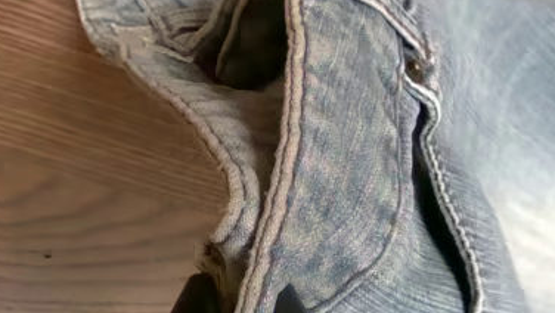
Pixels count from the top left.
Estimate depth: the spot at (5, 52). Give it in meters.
0.227
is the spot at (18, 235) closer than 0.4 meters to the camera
Yep.
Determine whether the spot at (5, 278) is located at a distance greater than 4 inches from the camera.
Yep.
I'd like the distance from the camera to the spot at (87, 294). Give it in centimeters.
25.2
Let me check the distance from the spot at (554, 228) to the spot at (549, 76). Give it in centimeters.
10.0
